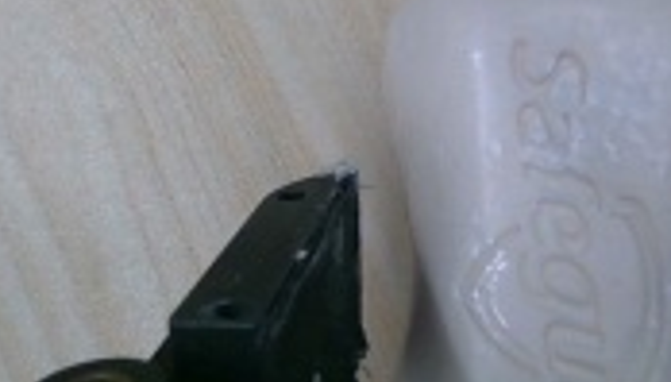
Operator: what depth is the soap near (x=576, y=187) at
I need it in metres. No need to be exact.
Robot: It's roughly 0.09 metres from the lens.
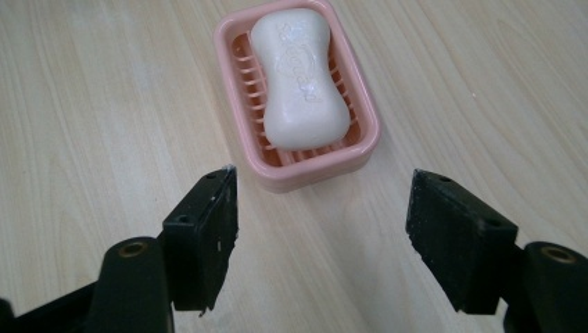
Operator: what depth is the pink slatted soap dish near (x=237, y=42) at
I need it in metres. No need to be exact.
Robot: It's roughly 0.20 metres from the lens.
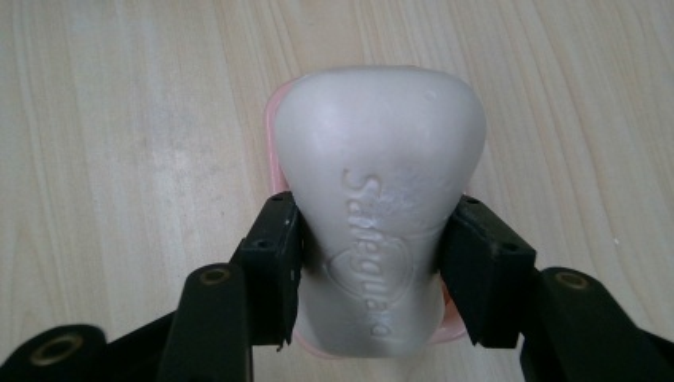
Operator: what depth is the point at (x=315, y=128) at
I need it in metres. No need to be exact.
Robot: It's roughly 0.08 metres from the lens.
